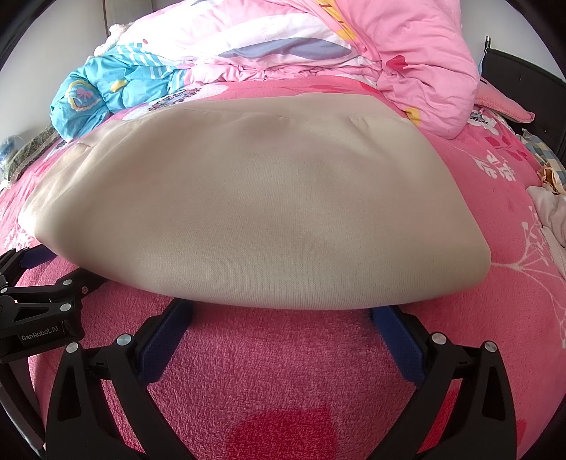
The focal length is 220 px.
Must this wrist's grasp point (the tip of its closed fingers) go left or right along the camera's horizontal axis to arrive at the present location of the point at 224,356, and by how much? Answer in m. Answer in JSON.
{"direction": "left", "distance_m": 0.032}

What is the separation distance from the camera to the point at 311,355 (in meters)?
0.10

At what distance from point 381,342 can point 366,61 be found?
1.599ft

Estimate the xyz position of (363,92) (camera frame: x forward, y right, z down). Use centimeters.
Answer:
(35.0, 15.9, -28.5)

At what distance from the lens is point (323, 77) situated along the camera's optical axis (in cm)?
37.4

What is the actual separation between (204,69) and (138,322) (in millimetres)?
535

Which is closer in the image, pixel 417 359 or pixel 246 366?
pixel 417 359

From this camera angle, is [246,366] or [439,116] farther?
[439,116]

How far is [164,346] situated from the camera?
3.08 inches

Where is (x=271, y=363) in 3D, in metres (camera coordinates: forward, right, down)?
(0.098, -0.007, 0.065)

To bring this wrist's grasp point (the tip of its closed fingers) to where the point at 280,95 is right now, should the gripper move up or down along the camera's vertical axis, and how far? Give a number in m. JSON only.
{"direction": "up", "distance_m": 0.271}

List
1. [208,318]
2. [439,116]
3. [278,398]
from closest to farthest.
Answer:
1. [278,398]
2. [208,318]
3. [439,116]

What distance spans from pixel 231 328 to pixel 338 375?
62 millimetres

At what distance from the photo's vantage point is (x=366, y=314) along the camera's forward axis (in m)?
0.11

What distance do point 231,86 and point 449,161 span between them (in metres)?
0.41

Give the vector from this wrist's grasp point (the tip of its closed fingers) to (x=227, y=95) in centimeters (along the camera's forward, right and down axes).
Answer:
(19.6, -10.3, -28.7)

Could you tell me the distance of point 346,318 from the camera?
111 mm

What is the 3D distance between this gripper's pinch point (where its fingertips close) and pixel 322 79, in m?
0.44

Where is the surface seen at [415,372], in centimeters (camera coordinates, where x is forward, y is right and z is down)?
(6.1, 5.1, 5.4)

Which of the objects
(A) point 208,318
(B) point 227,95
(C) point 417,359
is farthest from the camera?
(B) point 227,95

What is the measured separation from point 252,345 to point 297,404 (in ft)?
0.13

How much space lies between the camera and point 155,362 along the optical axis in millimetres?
67

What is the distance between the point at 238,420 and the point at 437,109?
421mm

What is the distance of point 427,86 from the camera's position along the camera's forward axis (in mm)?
229

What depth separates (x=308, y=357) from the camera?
3.92 inches

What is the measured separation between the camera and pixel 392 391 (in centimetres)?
8.5

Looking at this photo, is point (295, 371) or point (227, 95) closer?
point (295, 371)
